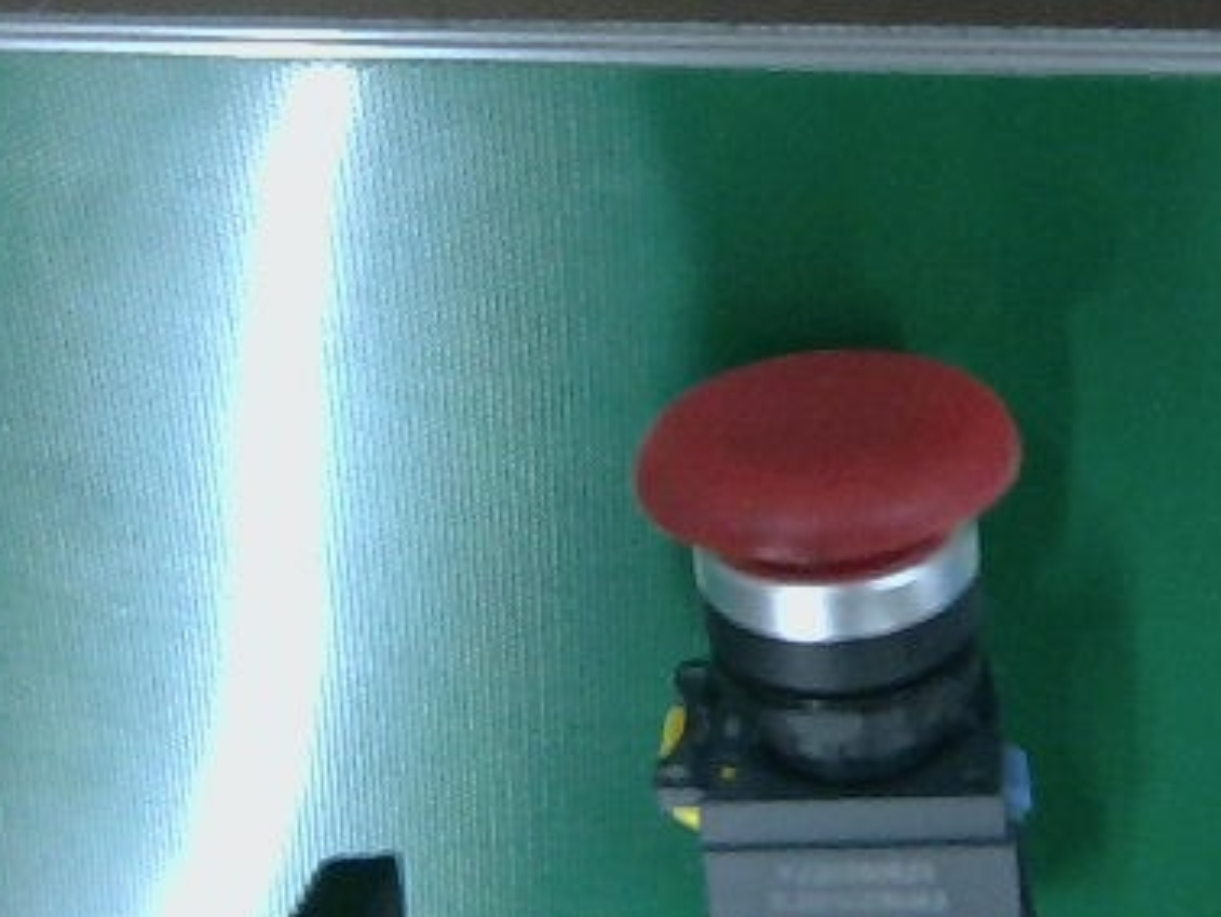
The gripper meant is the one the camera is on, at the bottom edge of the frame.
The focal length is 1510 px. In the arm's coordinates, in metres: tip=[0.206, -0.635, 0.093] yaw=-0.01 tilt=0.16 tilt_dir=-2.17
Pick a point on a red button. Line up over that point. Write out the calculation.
Red button: at (817, 461)
Where the gripper would land: (852, 882)
Offset right in the image ≈ -0.002 m
Offset up in the image ≈ 0.048 m
Image right, in the arm's axes = (cos(yaw), sin(yaw)) = (cos(-0.01), sin(-0.01)) = (1.000, -0.010)
Image up, in the arm's axes = (-sin(yaw), cos(yaw)) = (0.010, 1.000)
Move = offset right × image right + offset up × image up = -0.002 × (1.000, -0.010) + 0.048 × (0.010, 1.000) = (-0.002, 0.048) m
Goal = tip + move = (0.206, -0.635) + (-0.002, 0.048) = (0.204, -0.587) m
Length of the move = √((-0.002)² + 0.048²) = 0.048 m
Lined up to begin with (within 0.02 m)? 0.048 ≥ 0.02, so no
